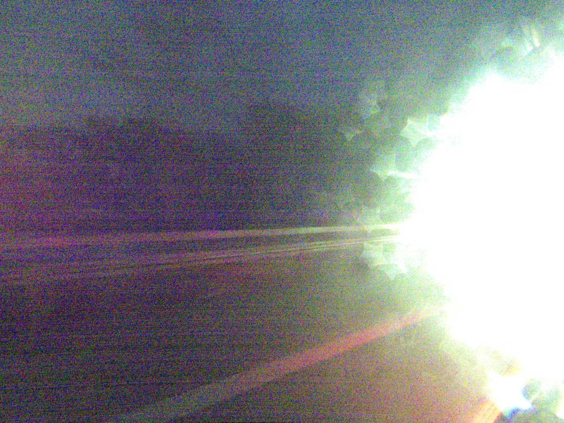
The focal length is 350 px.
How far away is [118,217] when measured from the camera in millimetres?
13530

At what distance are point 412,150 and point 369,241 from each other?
23170mm

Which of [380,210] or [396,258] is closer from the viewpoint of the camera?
[396,258]

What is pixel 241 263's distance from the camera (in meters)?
8.47

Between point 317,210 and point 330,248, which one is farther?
point 317,210

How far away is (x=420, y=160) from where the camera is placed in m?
31.3

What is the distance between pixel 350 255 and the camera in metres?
11.0

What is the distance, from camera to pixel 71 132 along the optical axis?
13.6m

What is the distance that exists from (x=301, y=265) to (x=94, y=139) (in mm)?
10384

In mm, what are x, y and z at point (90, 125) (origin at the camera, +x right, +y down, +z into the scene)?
(-7936, -3424, 13912)

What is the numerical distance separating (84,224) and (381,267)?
11346 millimetres

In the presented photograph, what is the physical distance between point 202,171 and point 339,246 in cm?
577

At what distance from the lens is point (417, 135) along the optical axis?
31.2 m

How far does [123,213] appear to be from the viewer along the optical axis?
44.5ft

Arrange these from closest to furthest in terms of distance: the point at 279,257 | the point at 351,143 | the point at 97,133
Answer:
the point at 279,257 < the point at 97,133 < the point at 351,143

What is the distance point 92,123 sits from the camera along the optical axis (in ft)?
46.2

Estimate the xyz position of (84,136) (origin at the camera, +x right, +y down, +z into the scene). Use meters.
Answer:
(-8.19, -3.01, 13.94)

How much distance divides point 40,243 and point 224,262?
12.1ft

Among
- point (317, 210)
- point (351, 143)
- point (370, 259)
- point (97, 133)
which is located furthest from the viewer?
point (351, 143)

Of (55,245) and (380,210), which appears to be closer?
(55,245)

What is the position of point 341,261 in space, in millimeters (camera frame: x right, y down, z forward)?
(1733, 1418, 10450)

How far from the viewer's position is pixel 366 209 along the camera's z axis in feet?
83.5

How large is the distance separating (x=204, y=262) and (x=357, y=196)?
18.7 meters
